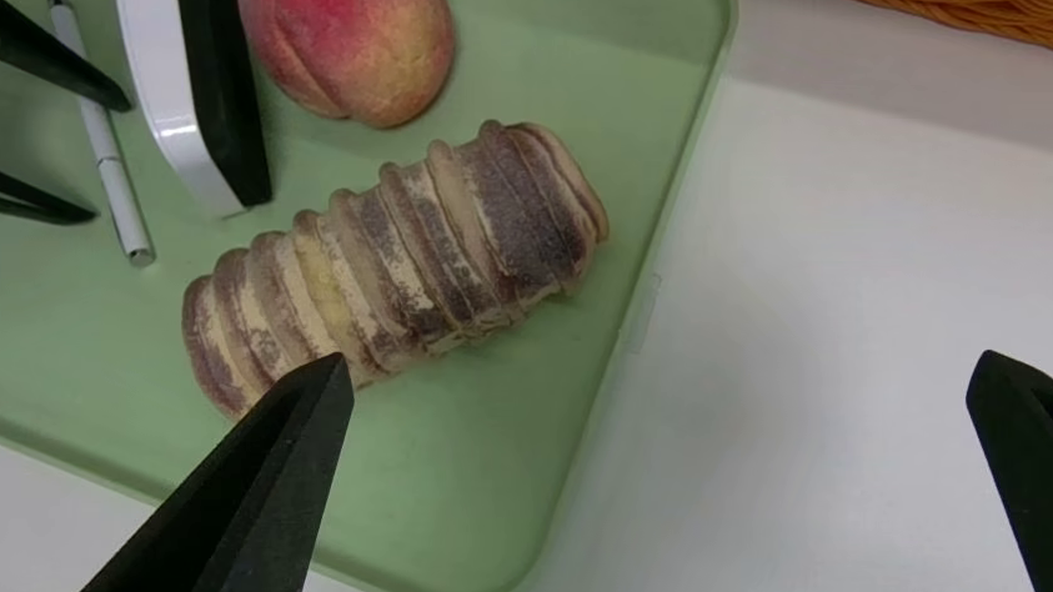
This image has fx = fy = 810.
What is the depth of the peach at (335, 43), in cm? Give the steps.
Physical size ~ 7.1 cm
Opposite edges: (250, 43), (454, 43)
Apparent size = 454 - 250 = 204 px
Distance from the camera = focal length * physical size / apparent size = 810 * 7.1 / 204 = 28.2 cm
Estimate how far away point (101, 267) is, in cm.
32.7
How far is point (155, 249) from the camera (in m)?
0.326
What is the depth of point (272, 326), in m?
0.266
